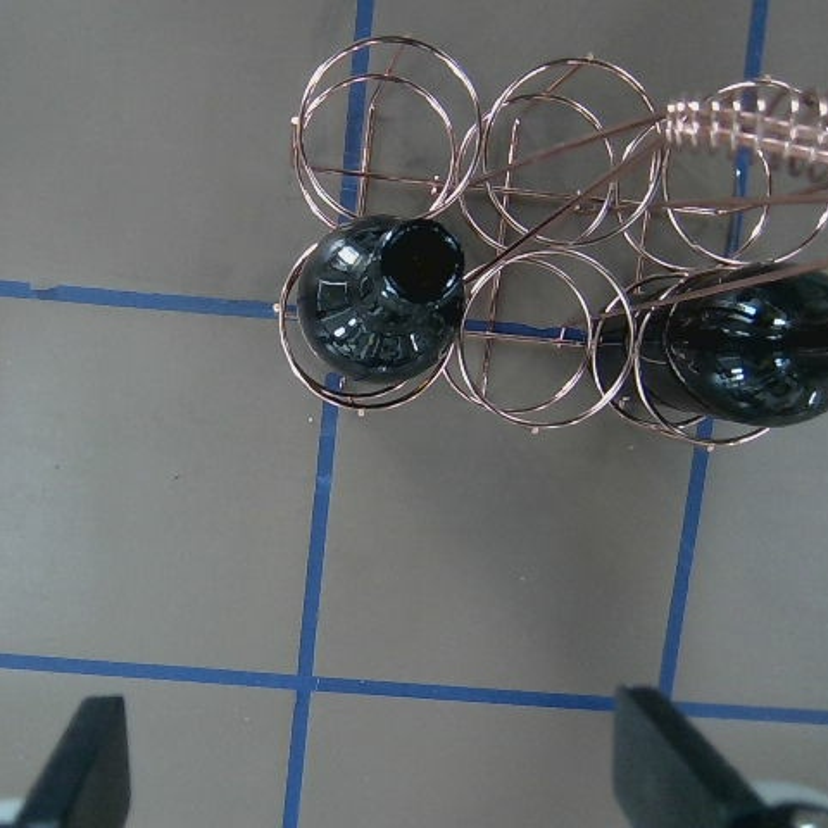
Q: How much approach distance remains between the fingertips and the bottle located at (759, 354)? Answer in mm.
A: The bottle located at (759, 354) is 176 millimetres ahead.
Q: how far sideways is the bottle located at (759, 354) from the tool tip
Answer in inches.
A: Just about 6.9 inches right.
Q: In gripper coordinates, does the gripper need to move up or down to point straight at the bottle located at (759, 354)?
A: Go up.
